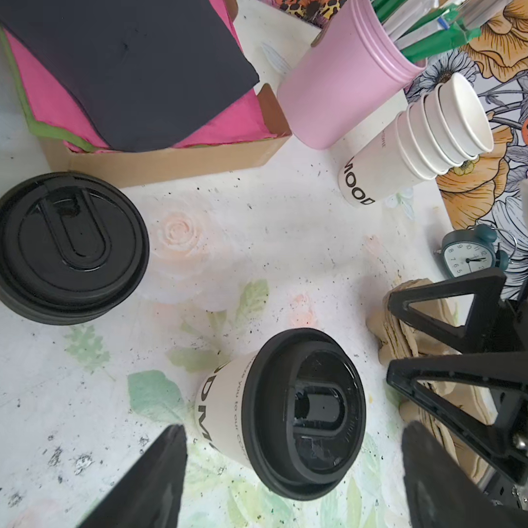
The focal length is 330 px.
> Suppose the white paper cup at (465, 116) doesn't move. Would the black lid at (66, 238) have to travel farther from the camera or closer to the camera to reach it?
farther
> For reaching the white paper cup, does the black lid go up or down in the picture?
up
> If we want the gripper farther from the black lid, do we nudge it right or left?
right
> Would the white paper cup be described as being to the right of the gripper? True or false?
true
